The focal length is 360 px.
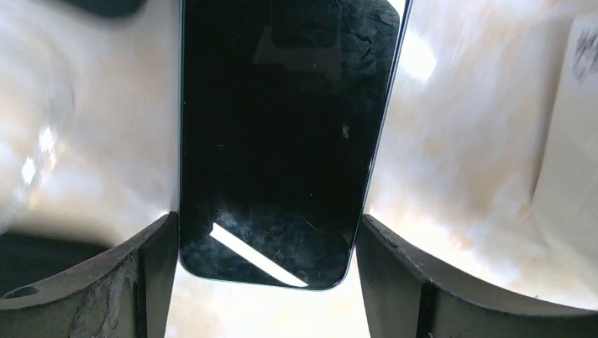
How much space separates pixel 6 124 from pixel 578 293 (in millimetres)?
255

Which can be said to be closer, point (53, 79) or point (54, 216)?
point (53, 79)

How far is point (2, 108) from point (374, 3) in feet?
0.447

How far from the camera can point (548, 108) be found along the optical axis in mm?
138

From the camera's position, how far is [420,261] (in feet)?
0.320

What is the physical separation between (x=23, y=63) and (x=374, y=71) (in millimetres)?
122

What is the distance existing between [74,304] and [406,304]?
76mm

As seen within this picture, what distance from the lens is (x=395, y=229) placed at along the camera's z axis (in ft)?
0.511

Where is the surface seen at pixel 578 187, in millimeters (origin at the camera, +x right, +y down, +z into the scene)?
(91, 6, 122)

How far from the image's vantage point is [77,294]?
0.068m

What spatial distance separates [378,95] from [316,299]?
9.8 cm

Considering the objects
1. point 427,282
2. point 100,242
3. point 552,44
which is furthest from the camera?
point 100,242

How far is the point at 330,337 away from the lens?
0.177 meters

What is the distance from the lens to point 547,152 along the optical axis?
13.7 cm

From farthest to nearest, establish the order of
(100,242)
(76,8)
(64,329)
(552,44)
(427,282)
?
(100,242) > (552,44) > (76,8) > (427,282) > (64,329)

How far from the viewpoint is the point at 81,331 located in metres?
0.067

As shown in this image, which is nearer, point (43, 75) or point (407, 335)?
point (407, 335)

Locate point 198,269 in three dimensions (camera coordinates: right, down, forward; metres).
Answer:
(-0.041, 0.042, 0.147)

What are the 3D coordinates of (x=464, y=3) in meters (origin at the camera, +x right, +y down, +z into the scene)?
(0.055, -0.055, 0.124)

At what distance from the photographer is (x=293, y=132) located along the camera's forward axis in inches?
4.91

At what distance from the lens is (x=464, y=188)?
0.491 ft

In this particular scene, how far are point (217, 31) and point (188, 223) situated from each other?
0.233ft

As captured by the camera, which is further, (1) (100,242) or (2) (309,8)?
(1) (100,242)
